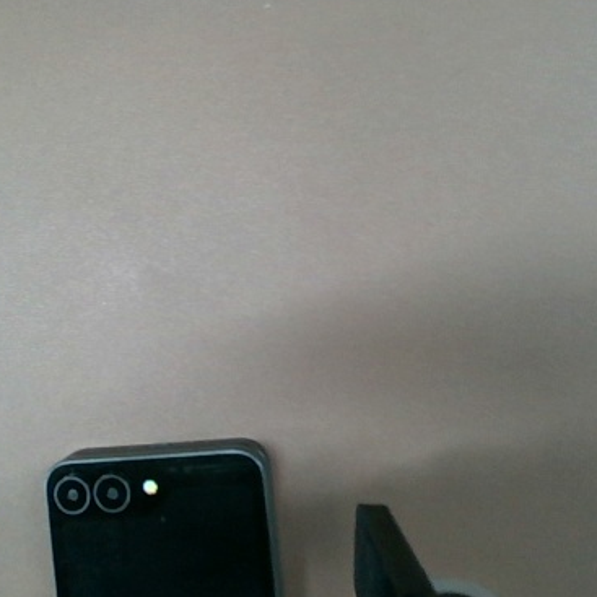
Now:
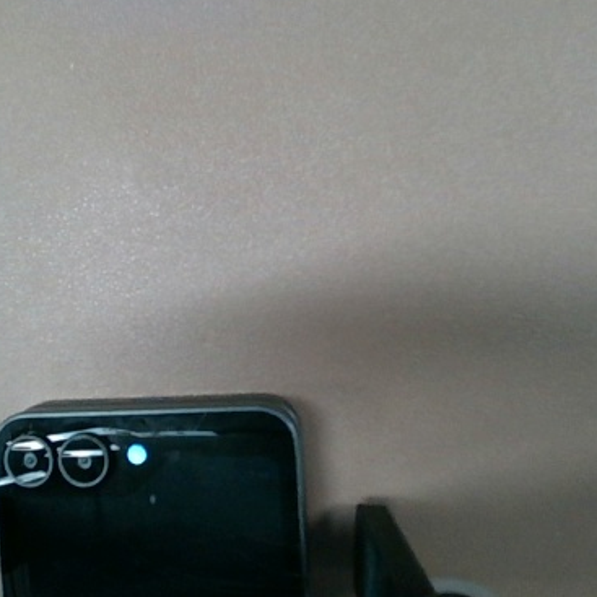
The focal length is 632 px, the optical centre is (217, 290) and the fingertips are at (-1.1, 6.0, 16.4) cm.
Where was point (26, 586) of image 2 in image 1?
out of view
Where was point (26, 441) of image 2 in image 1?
[70, 481]
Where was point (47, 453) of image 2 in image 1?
[86, 488]
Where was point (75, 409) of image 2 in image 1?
[104, 455]
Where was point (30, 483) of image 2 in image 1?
[73, 511]
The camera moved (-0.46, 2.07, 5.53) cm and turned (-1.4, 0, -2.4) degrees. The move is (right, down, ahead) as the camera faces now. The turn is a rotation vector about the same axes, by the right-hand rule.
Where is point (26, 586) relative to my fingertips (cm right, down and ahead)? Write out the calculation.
In image 1: out of view, so can't triangulate
Estimated depth ≈ 14.6 cm
Right of the camera = (x − centre x) × depth / focal length = (26 − 217) × 14.6 / 632 = -4.4 cm
Down from the camera = (y − centre y) × depth / focal length = (586 − 290) × 14.6 / 632 = 6.8 cm
Offset = (right, down, depth) − fingertips = (-4.4, 6.8, 14.6) − (-1.1, 6.0, 16.4) = (-3.3, 0.8, -1.8) cm
Between the fingers? maybe
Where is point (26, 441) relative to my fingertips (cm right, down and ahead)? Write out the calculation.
In image 1: (70, 481)
Lens distortion: small
Corrected for the turn = (70, 481) rotated by (1.4, 0, 2.4) degrees = (64, 458)
Shift in x = 64 − 26 = 38 px
Pixels from centre = 64 − 217 = -153 px
Depth = (focal length × move right − pixels from centre × move ahead) / shift = (632 × (-0.46) − (-153) × 5.53) / 38 = (-290.72 − (-846.09)) / 38 = 555.37 / 38 = 14.6 cm
Right of the camera = (x − centre x) × depth / focal length = (26 − 217) × 14.6 / 632 = -4.4 cm
Down from the camera = (y − centre y) × depth / focal length = (441 − 290) × 14.6 / 632 = 3.5 cm
Offset = (right, down, depth) − fingertips = (-4.4, 3.5, 14.6) − (-1.1, 6.0, 16.4) = (-3.3, -2.5, -1.8) cm
Between the fingers? no
